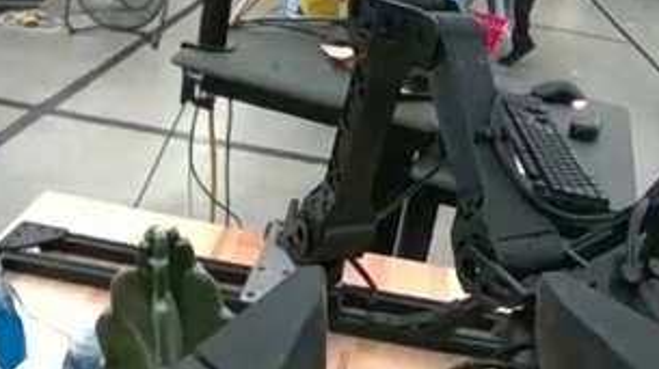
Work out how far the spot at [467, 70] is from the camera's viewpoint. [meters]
approx. 0.537 m
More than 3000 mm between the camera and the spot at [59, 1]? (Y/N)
Y
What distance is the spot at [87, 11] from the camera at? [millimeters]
approx. 4134 mm
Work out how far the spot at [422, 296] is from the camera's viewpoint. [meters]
approx. 0.889 m
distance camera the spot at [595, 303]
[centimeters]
approx. 9.0 cm
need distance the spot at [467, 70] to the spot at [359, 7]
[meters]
approx. 0.133 m
